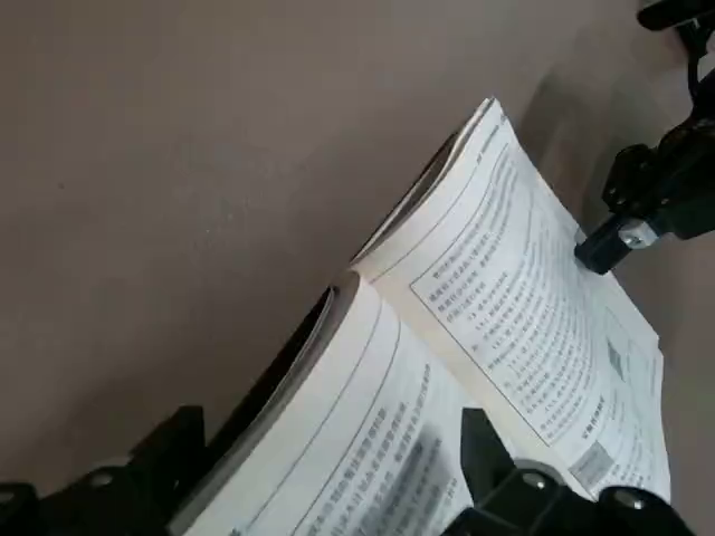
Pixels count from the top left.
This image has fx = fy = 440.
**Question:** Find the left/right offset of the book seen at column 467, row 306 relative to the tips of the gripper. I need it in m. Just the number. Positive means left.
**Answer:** -0.057

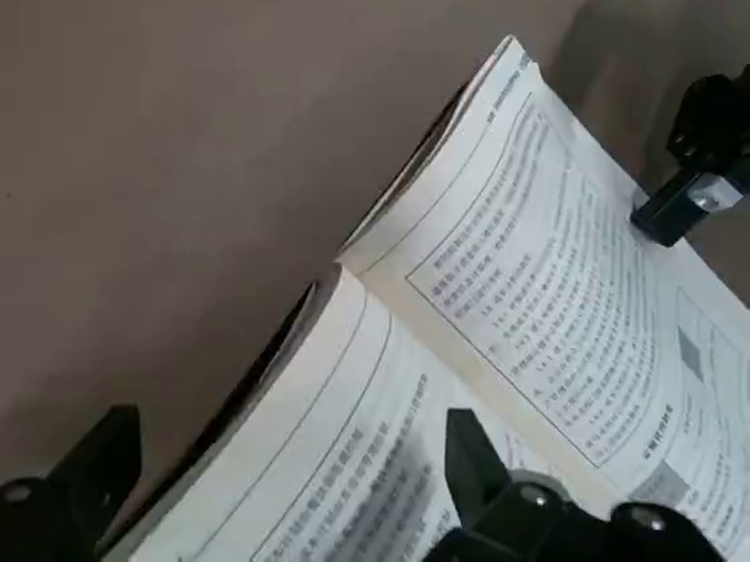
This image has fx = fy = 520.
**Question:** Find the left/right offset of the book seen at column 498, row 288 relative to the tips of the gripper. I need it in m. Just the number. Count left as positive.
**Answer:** -0.075

